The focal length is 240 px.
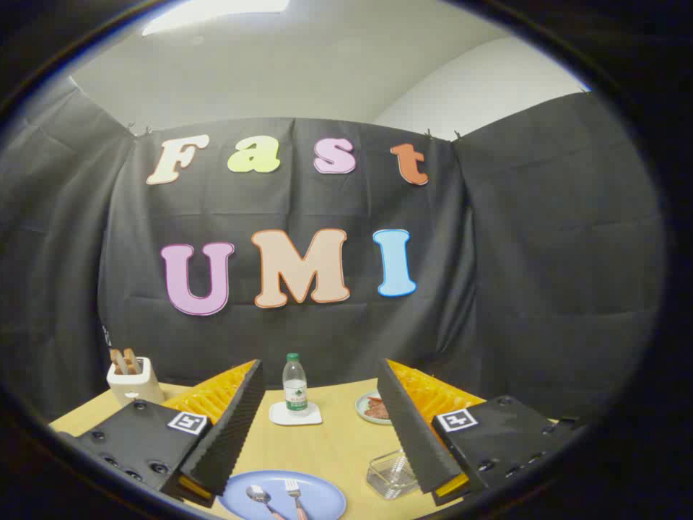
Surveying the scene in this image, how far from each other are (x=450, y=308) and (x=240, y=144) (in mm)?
1137

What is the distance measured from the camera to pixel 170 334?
61.5cm

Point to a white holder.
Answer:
(135, 381)

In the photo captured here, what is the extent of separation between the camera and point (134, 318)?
57.8 centimetres

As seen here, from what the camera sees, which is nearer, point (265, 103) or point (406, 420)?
point (406, 420)

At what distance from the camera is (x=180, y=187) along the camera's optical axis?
68.6cm

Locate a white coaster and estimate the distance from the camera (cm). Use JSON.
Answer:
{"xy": [295, 414], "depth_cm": 48.6}

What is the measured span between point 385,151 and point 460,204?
42.7cm

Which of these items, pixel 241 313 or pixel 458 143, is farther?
pixel 458 143

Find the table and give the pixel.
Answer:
(320,448)

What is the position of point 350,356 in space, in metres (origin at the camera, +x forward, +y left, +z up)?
(0.773, -0.020, -0.389)

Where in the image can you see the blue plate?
[320,495]

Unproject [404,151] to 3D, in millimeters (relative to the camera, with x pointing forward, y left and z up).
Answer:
(957, -275, 569)

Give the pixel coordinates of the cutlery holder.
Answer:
(391,474)

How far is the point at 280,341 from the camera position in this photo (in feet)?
2.36

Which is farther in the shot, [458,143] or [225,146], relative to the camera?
[458,143]

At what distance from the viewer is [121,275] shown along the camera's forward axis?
58.1 cm

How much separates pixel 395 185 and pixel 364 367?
2.691 feet

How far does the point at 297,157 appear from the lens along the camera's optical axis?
0.82 m

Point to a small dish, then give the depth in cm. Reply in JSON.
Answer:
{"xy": [369, 406], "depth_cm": 52.4}

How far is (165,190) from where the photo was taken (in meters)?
0.67

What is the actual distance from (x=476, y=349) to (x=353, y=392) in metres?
0.62

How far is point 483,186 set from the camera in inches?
34.63
